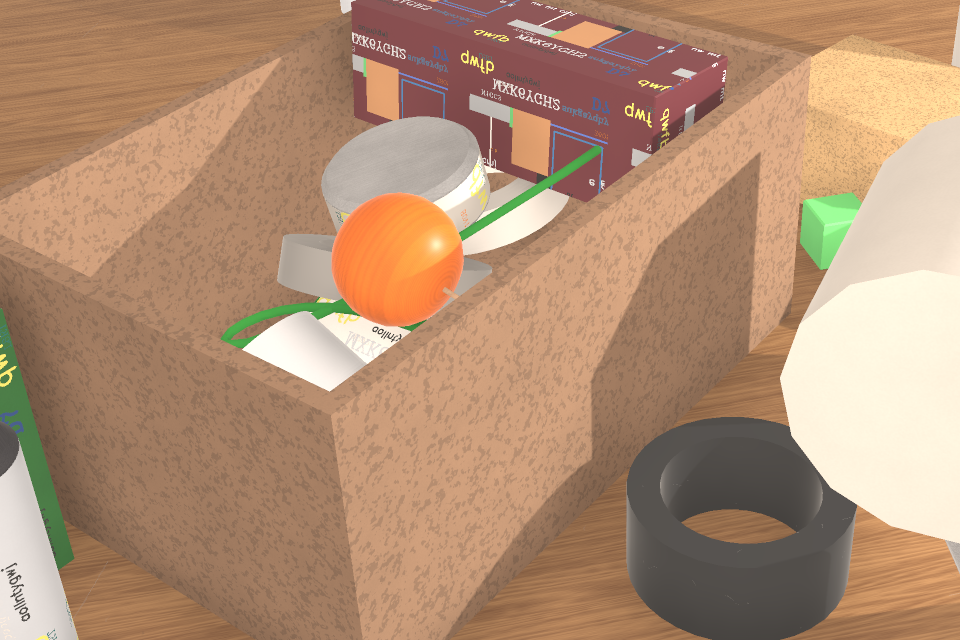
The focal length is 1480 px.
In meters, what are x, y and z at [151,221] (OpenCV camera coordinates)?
(-0.178, -0.053, 0.799)

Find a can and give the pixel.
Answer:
(410, 167)

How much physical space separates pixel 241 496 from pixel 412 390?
0.321 ft

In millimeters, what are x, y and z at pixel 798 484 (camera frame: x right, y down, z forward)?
(156, 81, 725)

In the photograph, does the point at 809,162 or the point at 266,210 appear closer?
the point at 266,210

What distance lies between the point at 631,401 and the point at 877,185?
31.5 cm

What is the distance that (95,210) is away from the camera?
0.766 m

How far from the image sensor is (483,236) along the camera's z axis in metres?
0.814

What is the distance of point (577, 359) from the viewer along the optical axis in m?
0.704

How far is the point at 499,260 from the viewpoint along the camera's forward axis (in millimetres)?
959

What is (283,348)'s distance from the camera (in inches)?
27.01

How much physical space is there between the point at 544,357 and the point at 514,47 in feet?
0.641

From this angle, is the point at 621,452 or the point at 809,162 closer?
the point at 621,452

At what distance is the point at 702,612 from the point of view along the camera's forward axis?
26.70 inches

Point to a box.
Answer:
[532,83]

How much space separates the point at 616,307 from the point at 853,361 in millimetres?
310

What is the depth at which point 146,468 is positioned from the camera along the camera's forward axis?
687mm

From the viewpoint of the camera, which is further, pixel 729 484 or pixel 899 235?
pixel 729 484

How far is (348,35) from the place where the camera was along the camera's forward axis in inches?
34.46
